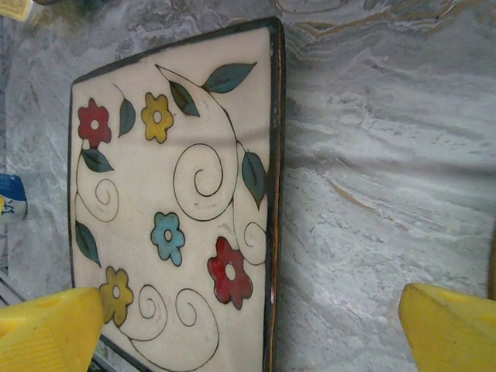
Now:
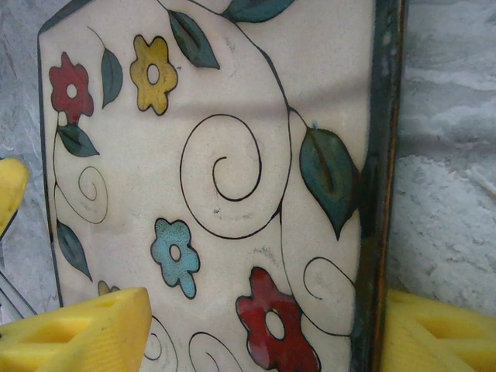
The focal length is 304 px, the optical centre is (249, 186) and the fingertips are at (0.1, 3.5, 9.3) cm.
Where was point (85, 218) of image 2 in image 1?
[99, 218]
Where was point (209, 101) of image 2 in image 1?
[193, 136]
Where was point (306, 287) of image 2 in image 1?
[245, 242]
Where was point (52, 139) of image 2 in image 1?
[76, 159]
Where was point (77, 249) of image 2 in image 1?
[90, 243]
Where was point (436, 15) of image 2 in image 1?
[308, 96]
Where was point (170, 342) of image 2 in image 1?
[162, 302]
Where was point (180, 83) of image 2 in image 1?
[175, 123]
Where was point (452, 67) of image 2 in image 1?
[316, 122]
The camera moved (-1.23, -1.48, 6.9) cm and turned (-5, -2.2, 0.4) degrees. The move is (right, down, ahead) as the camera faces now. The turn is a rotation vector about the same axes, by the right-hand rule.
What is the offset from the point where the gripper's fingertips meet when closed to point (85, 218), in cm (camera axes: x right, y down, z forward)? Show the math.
Match in image 1: (99, 218)
Lens distortion: small
Without the rotation = (99, 218) rotated by (5, 2.2, -0.4) degrees = (114, 192)
Parallax in x = 114 - 85 = 29 px
Pixels from centre = 114 - 249 = -135 px
Depth = (focal length * move right - pixels from centre * move ahead) / parallax = (304 * (-1.23) - (-135) * 6.9) / 29 = (-373.92 - (-931.5)) / 29 = 557.58 / 29 = 19.2 cm
Right of the camera = (x - centre x) * depth / focal length = (85 - 249) * 19.2 / 304 = -10.4 cm
Down from the camera = (y - centre y) * depth / focal length = (218 - 186) * 19.2 / 304 = 2.0 cm
From the fingertips = (right, down, depth) - fingertips = (-10.4, 2.0, 19.2) - (0.1, 3.5, 9.3) = (-10.5, -1.5, 9.9) cm
Would the fingertips close on that exact spot? no
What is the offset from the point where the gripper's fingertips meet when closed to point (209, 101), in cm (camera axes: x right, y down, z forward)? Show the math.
Match in image 1: (193, 136)
Lens distortion: small
Without the rotation = (193, 136) rotated by (5, 2.2, -0.4) degrees = (204, 109)
Parallax in y = 109 - 101 = 8 px, too small to triangulate
Depth: about 11.2 cm
Right of the camera = (x - centre x) * depth / focal length = (209 - 249) * 11.2 / 304 = -1.5 cm
Down from the camera = (y - centre y) * depth / focal length = (101 - 186) * 11.2 / 304 = -3.1 cm
From the fingertips = (right, down, depth) - fingertips = (-1.5, -3.1, 11.2) - (0.1, 3.5, 9.3) = (-1.6, -6.6, 1.9) cm
Would the fingertips close on that exact spot? no
